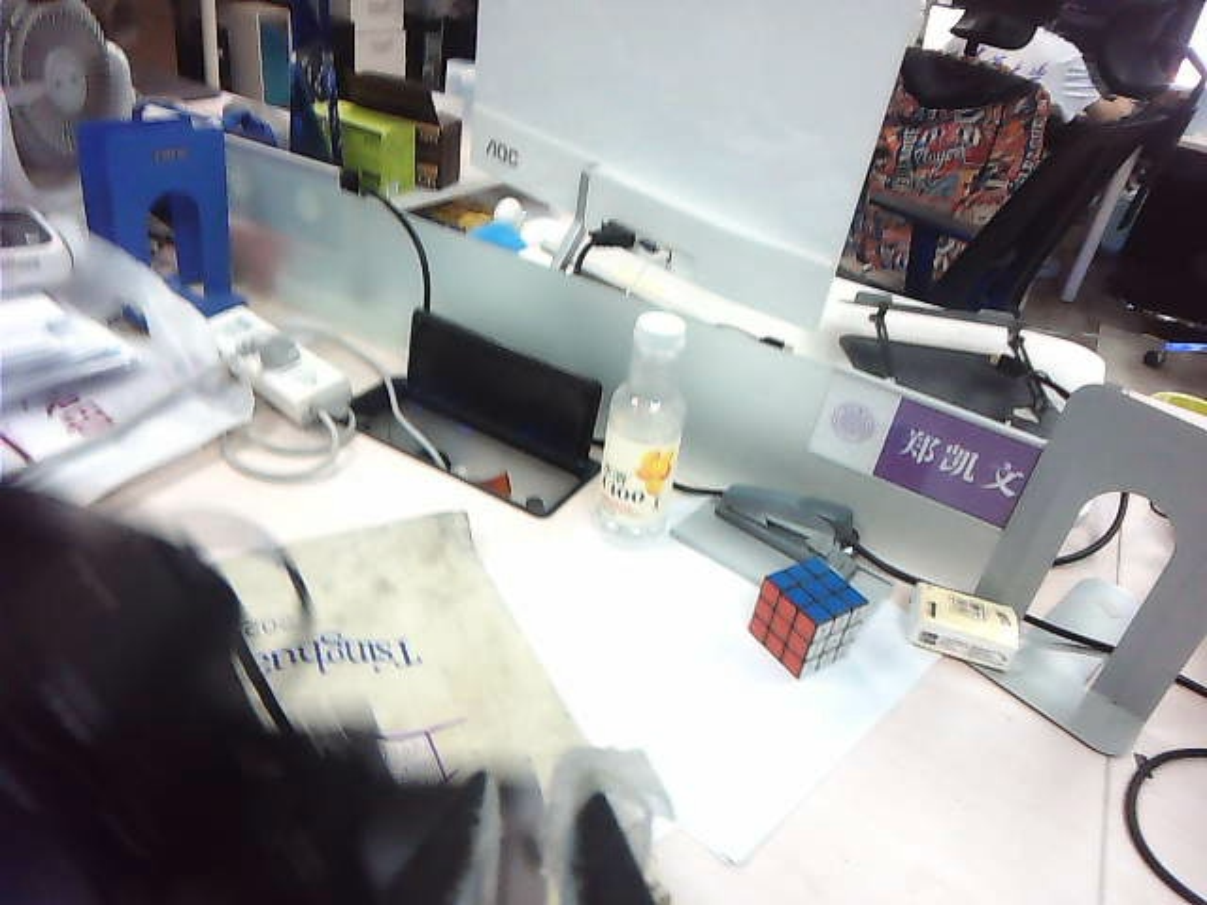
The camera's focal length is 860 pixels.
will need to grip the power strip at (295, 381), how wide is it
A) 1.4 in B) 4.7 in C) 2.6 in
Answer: C)
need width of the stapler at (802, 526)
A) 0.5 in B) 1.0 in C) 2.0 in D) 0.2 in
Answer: C)
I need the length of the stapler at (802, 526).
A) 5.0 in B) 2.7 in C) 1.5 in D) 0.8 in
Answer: A)
